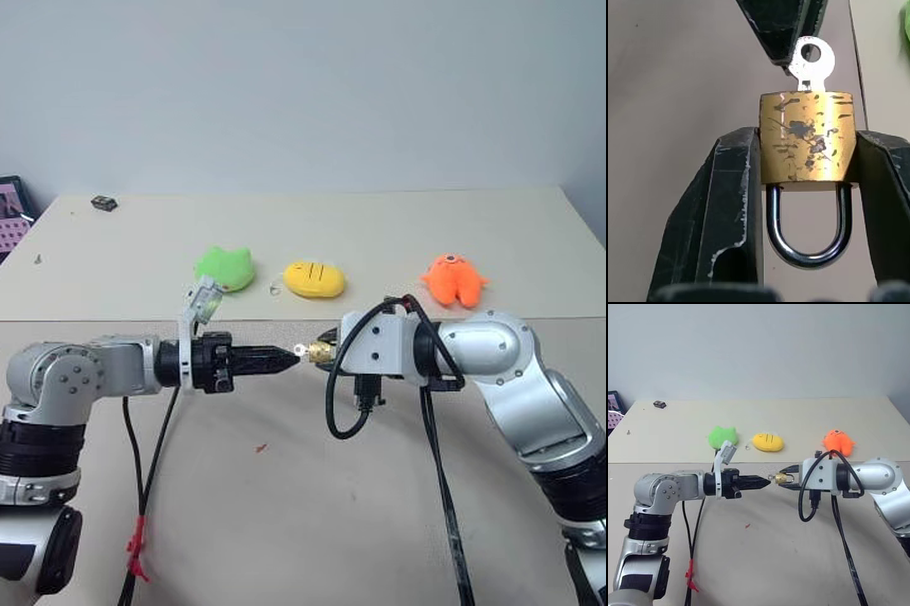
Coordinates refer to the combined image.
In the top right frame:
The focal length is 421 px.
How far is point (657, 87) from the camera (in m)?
0.223
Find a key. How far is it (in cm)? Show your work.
Position in the image: (813, 63)
Edges: (793, 59), (832, 71)
Span in pixels = √((832 − 793)² + (71 − 59)²) = 41 px
Physical span ≈ 1.1 cm
Distance from the camera = focal length × physical span ÷ span in pixels = 421 × 1.1 ÷ 41 = 11.3 cm
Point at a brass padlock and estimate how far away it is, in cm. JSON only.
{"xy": [807, 138], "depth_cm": 9.8}
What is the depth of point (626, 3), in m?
0.231
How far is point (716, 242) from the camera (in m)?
0.063
